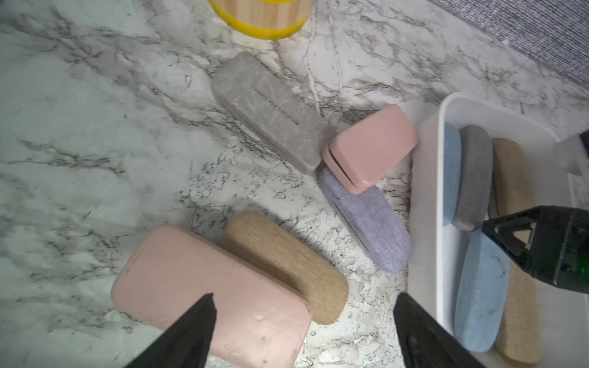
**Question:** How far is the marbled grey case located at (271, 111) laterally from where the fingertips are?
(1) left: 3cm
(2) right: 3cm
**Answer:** (1)

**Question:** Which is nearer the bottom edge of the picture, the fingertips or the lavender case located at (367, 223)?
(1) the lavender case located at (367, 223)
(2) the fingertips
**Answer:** (2)

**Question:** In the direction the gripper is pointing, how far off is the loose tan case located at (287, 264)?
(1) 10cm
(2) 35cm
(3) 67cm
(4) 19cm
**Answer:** (1)

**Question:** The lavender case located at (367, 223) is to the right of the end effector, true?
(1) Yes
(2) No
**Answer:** (1)

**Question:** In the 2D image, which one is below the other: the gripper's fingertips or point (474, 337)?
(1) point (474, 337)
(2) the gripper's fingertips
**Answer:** (1)

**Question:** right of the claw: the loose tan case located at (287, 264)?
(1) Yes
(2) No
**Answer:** (2)

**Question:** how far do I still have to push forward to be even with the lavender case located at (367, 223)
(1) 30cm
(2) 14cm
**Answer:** (2)

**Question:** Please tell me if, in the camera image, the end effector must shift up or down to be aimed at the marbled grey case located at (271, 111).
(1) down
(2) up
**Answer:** (2)

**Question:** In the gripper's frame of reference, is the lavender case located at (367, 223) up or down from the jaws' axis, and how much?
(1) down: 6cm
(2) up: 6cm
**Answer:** (1)

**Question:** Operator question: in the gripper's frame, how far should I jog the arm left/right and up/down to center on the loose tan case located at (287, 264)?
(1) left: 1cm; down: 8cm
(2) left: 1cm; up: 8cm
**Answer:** (1)

